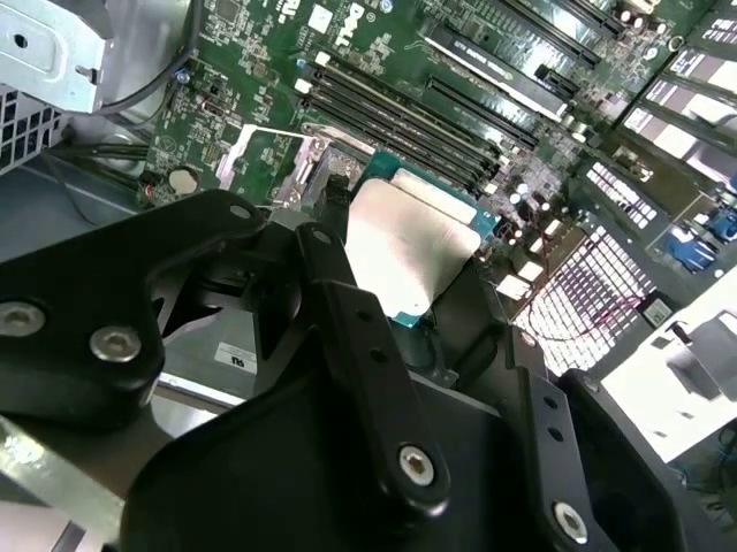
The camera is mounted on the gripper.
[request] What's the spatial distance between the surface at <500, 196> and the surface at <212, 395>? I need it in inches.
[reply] Around 9.7 in, point to point.
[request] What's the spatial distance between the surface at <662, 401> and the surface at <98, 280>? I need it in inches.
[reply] Around 23.7 in, point to point.
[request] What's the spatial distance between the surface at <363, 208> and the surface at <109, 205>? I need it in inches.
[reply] Around 11.3 in, point to point.
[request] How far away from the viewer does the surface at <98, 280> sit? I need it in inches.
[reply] 2.8 in from the camera.
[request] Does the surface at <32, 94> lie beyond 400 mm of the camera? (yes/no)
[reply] no
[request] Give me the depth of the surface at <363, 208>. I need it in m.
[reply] 0.137 m or so.
